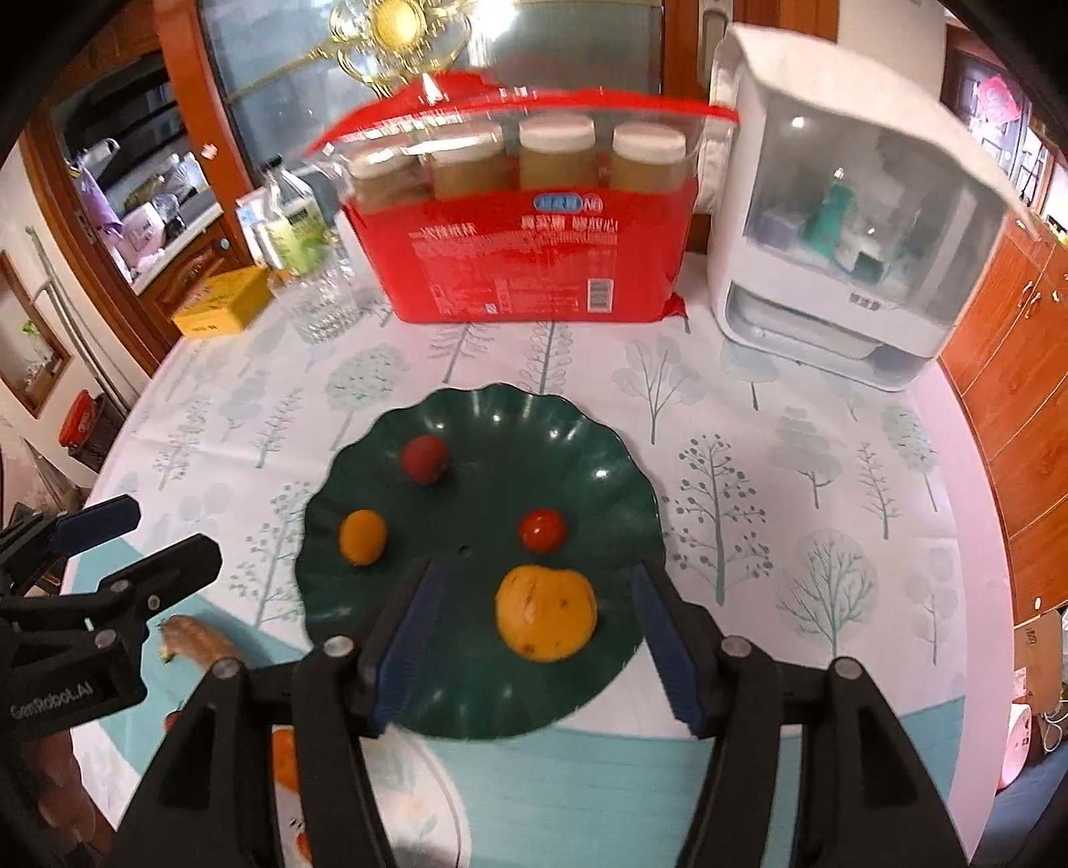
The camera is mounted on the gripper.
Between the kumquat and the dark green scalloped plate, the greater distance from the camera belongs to the dark green scalloped plate.
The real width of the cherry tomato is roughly 3.0 cm.
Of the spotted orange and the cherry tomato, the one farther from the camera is the cherry tomato.
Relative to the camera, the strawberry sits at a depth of 27.0 cm.
